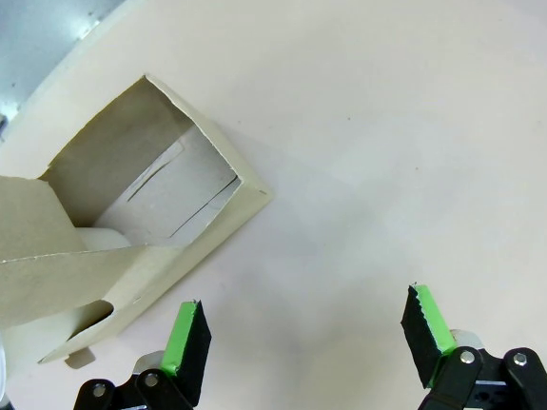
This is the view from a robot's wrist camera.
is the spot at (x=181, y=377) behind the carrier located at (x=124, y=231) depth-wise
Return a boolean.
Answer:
False
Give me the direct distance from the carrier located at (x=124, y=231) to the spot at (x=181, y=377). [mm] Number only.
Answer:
195
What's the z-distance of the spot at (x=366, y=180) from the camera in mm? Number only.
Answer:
233
